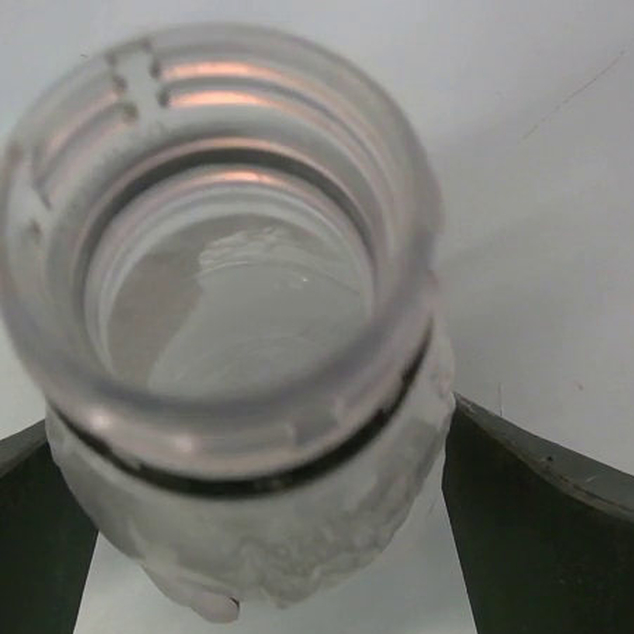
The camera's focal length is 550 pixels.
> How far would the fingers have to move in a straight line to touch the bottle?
About 7.9 cm.
